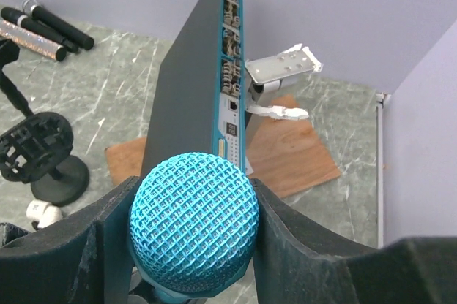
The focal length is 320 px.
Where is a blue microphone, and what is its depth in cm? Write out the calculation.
Pixel: (195, 205)
Endpoints: (129, 241), (258, 210)
Apparent span = √((258 - 129)² + (241 - 210)²) = 133 px
Actual span ≈ 4.6 cm
Distance = focal length · actual span / apparent span = 320 · 4.6 / 133 = 11.1 cm
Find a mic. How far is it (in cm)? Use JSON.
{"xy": [33, 9], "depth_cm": 81.4}
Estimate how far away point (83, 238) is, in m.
0.080
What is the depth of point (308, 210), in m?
0.620
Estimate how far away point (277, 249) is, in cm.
8.5
